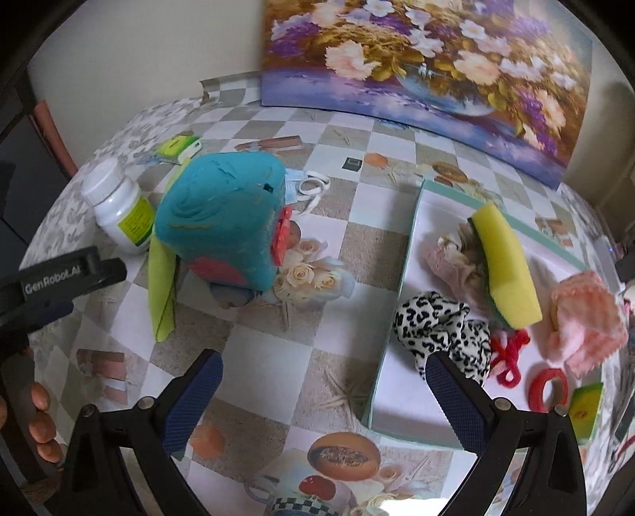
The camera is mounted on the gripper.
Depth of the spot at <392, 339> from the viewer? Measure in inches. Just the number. 7
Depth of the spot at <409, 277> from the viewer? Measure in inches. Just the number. 8
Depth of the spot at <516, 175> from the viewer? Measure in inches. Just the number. 11
